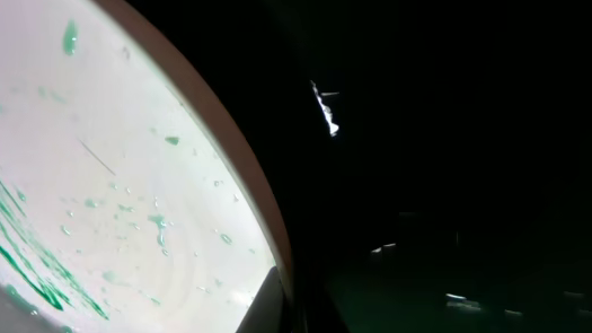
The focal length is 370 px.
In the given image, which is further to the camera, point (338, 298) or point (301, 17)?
point (338, 298)

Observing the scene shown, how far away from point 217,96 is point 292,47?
22 millimetres

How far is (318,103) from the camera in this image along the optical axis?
79 millimetres

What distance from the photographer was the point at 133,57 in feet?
0.278

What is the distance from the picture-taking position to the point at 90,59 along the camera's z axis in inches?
3.49

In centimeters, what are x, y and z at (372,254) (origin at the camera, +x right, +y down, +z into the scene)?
(1.9, 2.2, 9.3)

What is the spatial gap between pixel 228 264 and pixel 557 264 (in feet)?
0.264

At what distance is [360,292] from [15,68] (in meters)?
0.114

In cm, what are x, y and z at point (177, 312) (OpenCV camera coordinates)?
(-4.1, 5.0, 12.6)

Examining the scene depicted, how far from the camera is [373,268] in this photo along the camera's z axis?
0.095 metres

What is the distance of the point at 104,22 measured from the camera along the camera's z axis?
0.273ft

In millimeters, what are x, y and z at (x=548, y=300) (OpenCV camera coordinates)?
(57, 30, 84)

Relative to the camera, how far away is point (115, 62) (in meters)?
0.087

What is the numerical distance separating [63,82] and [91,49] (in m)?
0.015

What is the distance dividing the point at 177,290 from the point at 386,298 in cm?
6.7

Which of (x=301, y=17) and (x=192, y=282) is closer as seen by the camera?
(x=301, y=17)

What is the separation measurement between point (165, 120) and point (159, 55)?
1.6 centimetres

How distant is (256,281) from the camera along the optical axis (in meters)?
0.104

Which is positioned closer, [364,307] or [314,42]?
[314,42]

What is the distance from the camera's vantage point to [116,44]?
85 millimetres

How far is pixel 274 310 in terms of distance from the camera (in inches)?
2.77
